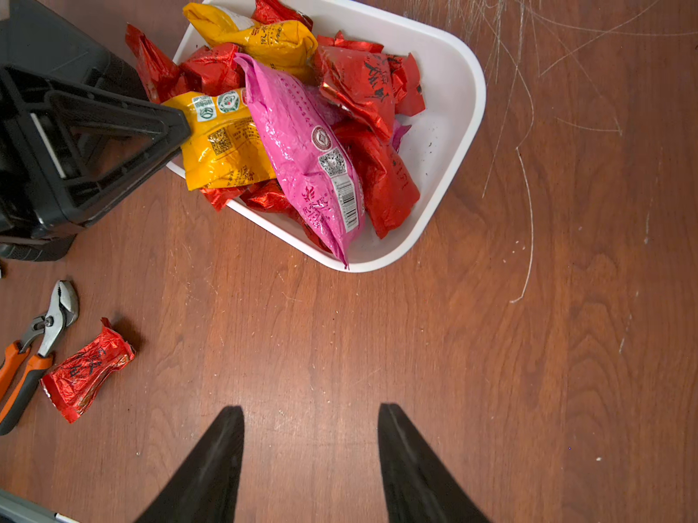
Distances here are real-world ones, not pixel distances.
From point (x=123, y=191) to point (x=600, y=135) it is 336 mm.
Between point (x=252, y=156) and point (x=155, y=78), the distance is 94 mm.
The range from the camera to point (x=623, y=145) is 242 mm.
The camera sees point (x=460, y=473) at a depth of 245 mm.
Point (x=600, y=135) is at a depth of 245 mm.
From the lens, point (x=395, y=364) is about 256 mm away.
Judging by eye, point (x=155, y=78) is 198 mm from the camera.
